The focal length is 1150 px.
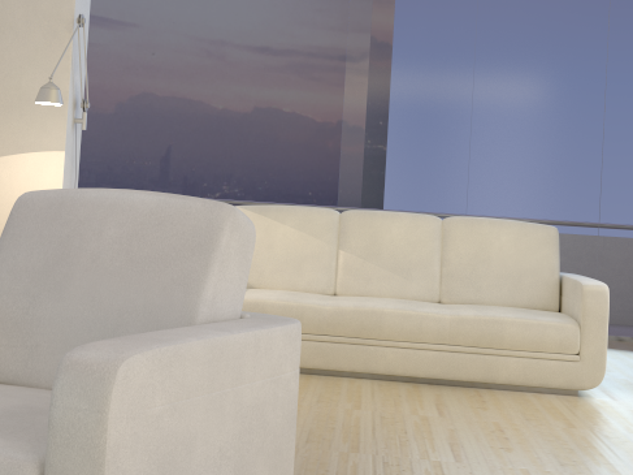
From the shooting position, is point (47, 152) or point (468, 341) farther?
point (47, 152)

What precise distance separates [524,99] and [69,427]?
294 inches

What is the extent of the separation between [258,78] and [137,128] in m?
1.92

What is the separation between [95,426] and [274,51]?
13472 mm

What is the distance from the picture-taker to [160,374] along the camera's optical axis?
211 cm

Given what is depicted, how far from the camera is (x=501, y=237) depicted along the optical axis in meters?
6.54

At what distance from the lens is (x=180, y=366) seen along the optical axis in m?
2.17

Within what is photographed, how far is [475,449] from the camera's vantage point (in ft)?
14.3

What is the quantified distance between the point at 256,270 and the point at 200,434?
4.25 metres

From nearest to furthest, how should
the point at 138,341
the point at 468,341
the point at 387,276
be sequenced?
the point at 138,341 → the point at 468,341 → the point at 387,276

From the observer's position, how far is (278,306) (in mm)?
5959

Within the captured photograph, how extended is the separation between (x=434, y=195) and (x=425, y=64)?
3.38 ft

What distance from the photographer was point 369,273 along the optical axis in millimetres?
6490

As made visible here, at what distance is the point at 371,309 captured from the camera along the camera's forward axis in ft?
19.5

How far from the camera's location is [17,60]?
259 inches

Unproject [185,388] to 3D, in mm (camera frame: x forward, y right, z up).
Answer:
(2197, -250, -285)

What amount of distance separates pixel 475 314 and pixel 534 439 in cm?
134

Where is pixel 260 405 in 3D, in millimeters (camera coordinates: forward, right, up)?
(2522, -123, -361)

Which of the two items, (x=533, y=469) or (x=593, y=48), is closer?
(x=533, y=469)

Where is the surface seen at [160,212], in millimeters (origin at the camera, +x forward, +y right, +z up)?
(2694, -367, 58)

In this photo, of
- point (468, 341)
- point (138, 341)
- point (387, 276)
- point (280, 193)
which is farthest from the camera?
point (280, 193)

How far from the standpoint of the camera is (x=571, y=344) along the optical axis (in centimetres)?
590
